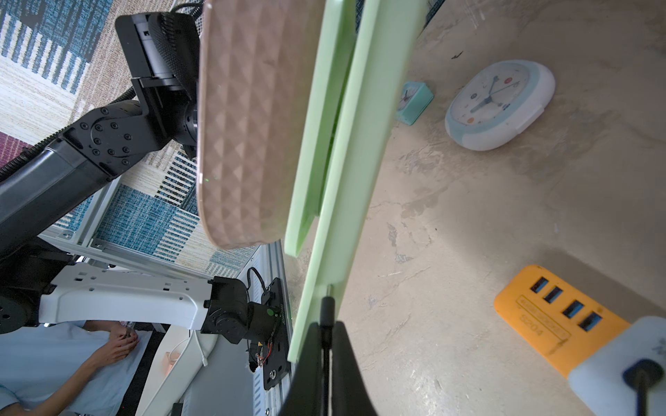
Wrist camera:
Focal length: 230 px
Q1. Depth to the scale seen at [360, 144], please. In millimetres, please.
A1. Roughly 91 millimetres.

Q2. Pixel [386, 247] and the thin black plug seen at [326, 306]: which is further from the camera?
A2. Pixel [386, 247] is further away.

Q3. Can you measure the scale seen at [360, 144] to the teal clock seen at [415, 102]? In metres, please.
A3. Approximately 0.372 metres.

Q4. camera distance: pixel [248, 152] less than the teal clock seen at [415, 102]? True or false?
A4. True

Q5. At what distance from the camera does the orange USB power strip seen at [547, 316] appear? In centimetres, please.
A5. I'd say 17.1 centimetres.

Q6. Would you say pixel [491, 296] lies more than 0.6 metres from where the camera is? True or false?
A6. False

